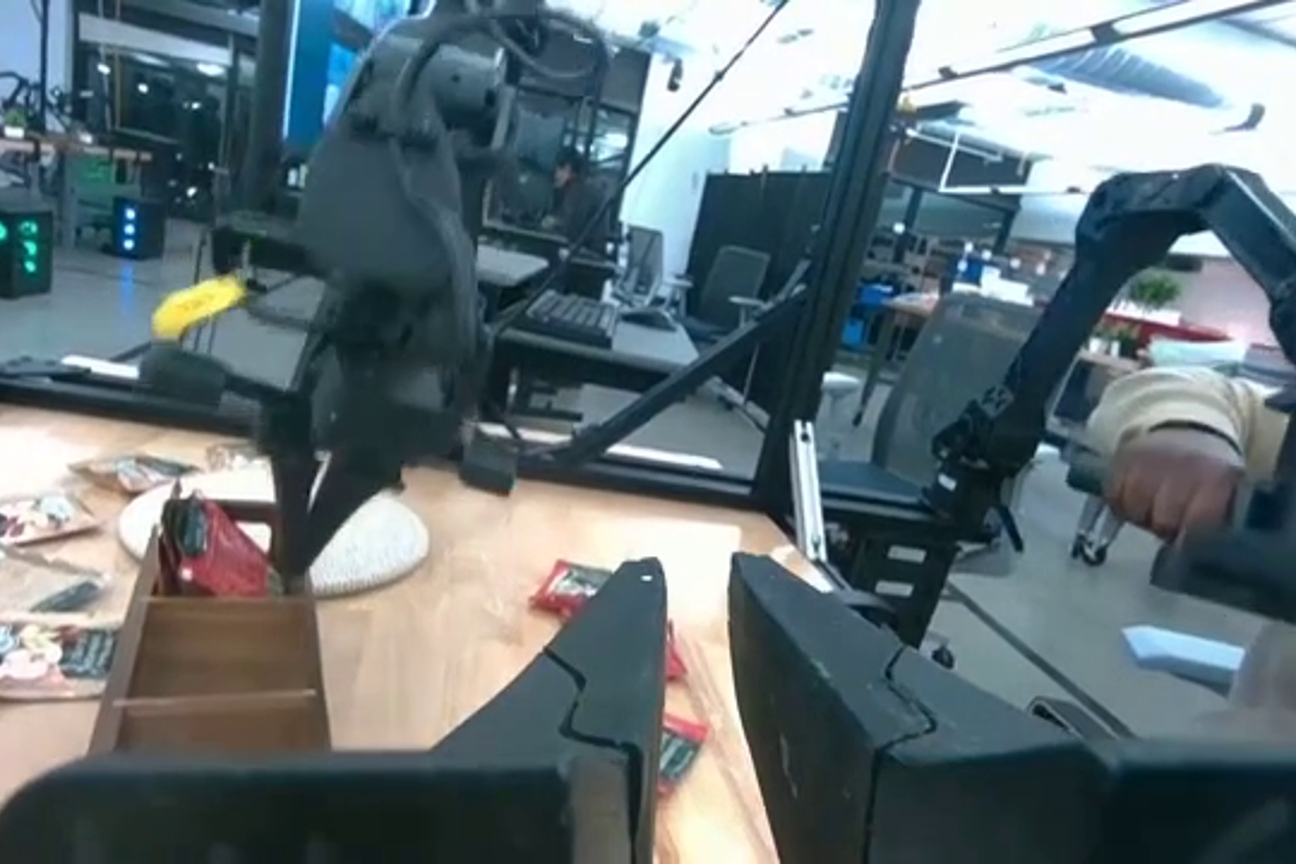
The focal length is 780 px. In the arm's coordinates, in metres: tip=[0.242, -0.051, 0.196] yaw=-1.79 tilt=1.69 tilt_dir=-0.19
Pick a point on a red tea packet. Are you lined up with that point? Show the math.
Red tea packet: pixel (685, 733)
Where the gripper would land if it went straight down: below the picture
Offset right in the picture ≈ 0.067 m
Offset up in the picture ≈ 0.270 m
Picture right, in the arm's axes = (cos(yaw), sin(yaw)) = (cos(-1.79), sin(-1.79)) = (-0.217, -0.976)
Picture up, in the arm's axes = (-sin(yaw), cos(yaw)) = (0.976, -0.217)
Move = offset right * picture right + offset up * picture up = 0.067 * (-0.217, -0.976) + 0.270 * (0.976, -0.217) = (0.249, -0.124) m
Goal = tip + move = (0.242, -0.051) + (0.249, -0.124) = (0.491, -0.175) m
Length of the move = sqrt(0.249^2 + (-0.124)^2) = 0.278 m
Lined up (within 0.02 m)? 0.278 >= 0.02, so no
